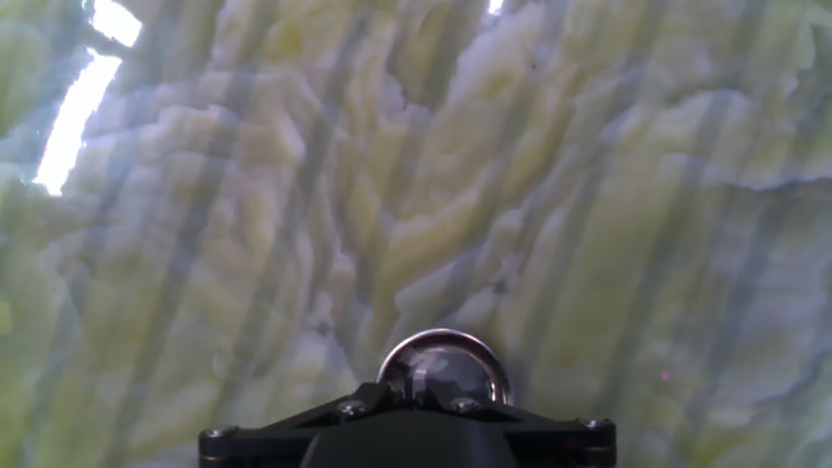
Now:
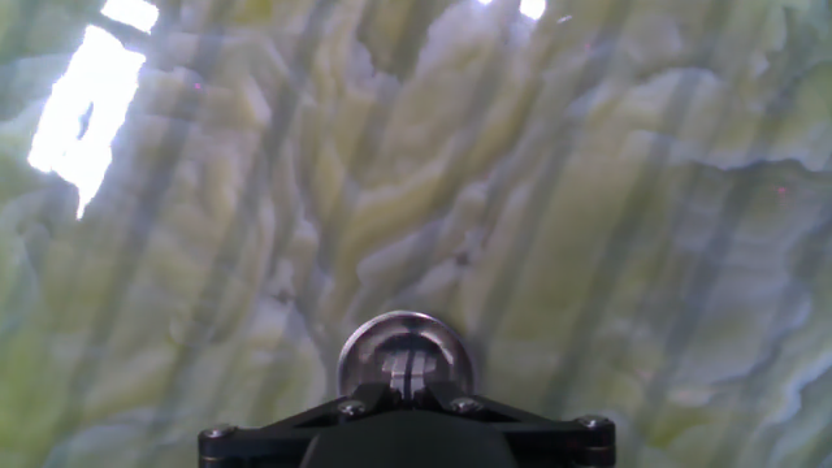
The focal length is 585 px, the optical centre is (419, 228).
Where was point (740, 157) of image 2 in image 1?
[773, 177]
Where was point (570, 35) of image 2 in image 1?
[600, 61]
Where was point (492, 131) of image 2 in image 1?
[525, 159]
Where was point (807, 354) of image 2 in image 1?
out of view
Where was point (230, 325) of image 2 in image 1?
[271, 358]
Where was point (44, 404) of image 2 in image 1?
[90, 442]
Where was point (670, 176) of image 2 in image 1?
[704, 197]
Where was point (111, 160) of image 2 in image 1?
[148, 198]
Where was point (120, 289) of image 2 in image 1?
[161, 326]
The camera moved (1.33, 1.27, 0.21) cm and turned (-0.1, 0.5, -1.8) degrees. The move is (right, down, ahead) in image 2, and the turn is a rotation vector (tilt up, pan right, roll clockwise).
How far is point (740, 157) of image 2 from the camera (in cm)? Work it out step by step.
Match in image 1: (773, 177)
Lens distortion: small
With the camera's turn undone = (773, 177) rotated by (0.1, -0.5, 1.8) degrees = (768, 187)
Shift in y = 187 − 157 = 30 px
Pixels from centre = 187 − 228 = -41 px
Depth = (focal length × move down − pixels from centre × move ahead) ÷ shift = (585 × 1.27 − (-41) × 0.21) ÷ 30 = (742.95 − (-8.61)) ÷ 30 = 751.56 ÷ 30 = 25.1 cm
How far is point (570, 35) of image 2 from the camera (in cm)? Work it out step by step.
Match in image 1: (600, 61)
Lens distortion: small
With the camera's turn undone = (600, 61) rotated by (0.1, -0.5, 1.8) degrees = (600, 66)
Shift in y = 66 − 35 = 31 px
Pixels from centre = 66 − 228 = -162 px
Depth = (focal length × move down − pixels from centre × move ahead) ÷ shift = (585 × 1.27 − (-162) × 0.21) ÷ 31 = (742.95 − (-34.02)) ÷ 31 = 776.97 ÷ 31 = 25.1 cm
